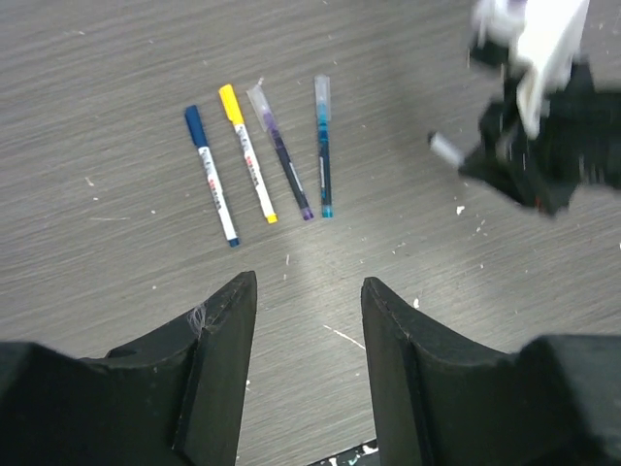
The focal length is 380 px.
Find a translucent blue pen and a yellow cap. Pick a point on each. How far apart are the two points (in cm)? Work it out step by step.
Translucent blue pen: pixel (322, 82), depth ≈ 37.7 cm
Yellow cap: pixel (227, 94), depth ≈ 36.4 cm
Difference in the image plane ≈ 9.3 cm
Depth difference = 37.7 − 36.4 = 1.3 cm
Straight-line distance = √(difference in the image plane² + depth difference²) = √(9.3² + 1.3²) = 9.4 cm
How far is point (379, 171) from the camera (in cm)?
38.6
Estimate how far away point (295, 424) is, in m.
0.375
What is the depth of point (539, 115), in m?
0.225
